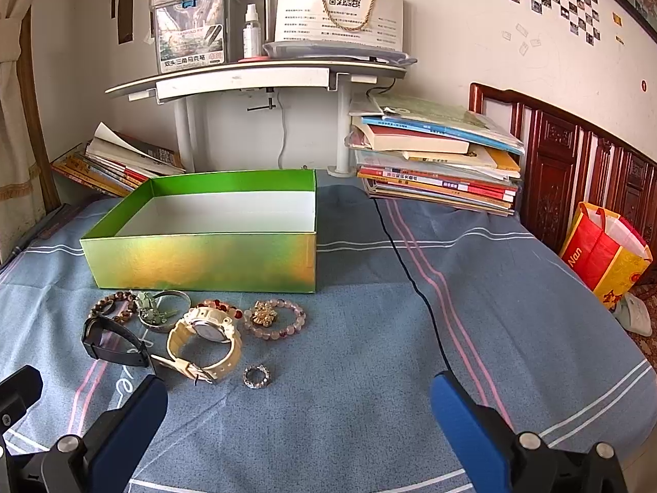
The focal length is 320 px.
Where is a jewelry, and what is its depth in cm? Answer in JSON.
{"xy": [260, 305], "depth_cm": 30.3}
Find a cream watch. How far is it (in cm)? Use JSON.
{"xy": [209, 323], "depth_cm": 25.7}
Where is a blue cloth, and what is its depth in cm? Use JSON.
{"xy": [329, 467], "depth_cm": 19.1}
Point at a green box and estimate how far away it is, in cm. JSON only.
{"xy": [226, 247], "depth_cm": 30.2}
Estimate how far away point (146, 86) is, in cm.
35.8
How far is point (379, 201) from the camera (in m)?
0.51
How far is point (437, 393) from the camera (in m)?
0.10
